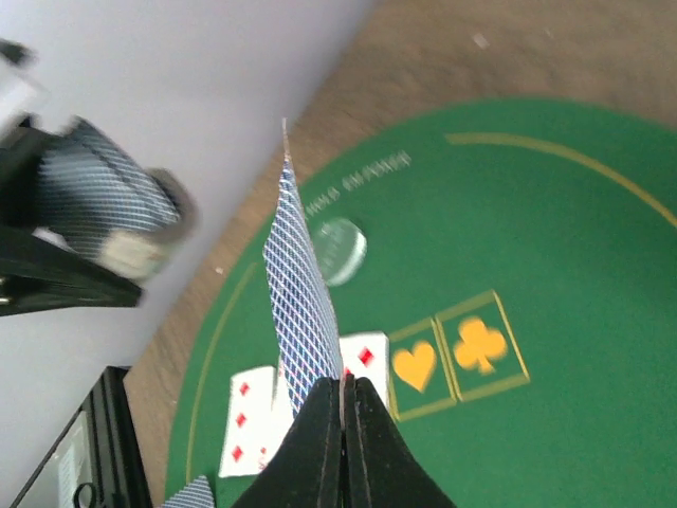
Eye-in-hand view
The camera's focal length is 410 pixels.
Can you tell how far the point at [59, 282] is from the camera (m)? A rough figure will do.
0.21 meters
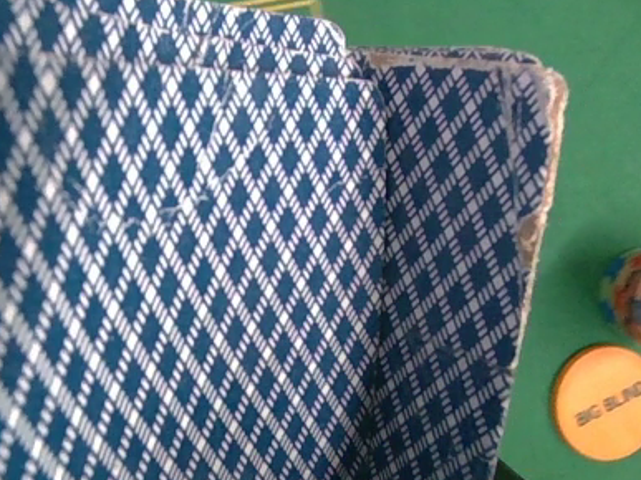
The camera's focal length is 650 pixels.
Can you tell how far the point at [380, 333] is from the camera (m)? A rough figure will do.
0.07 meters
